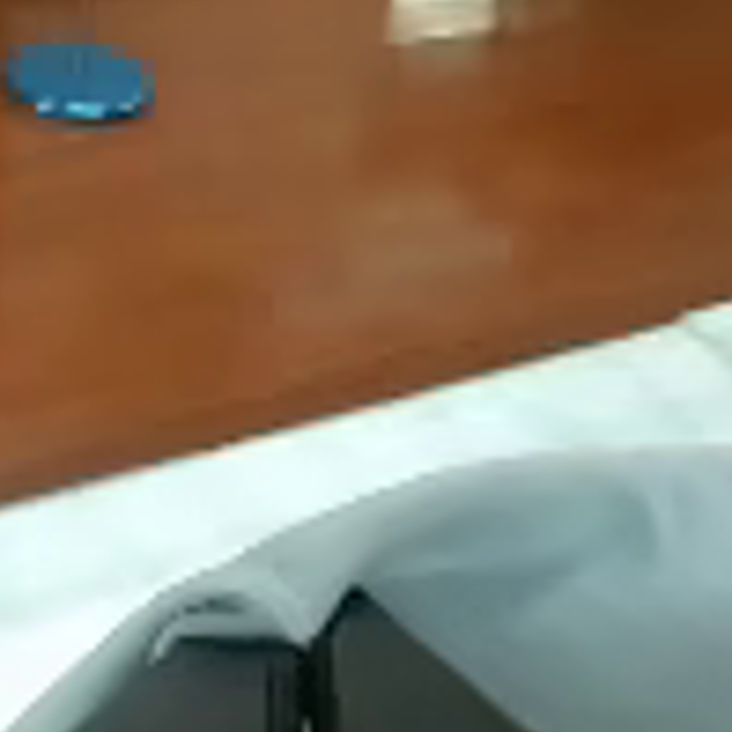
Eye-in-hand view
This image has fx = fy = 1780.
What depth would a depth sensor at the camera report for the point at 33,528 in metres?
0.95
Give the depth of the point at 40,587 relative to the camera. (Unit: metres)
0.92
Depth of the point at 380,447 from the viewer in metres?
1.06
Camera-to-point at 181,521 range in metres?
0.97
Say how far the point at 181,521 is from the point at 40,587. (Unit: metres)
0.09
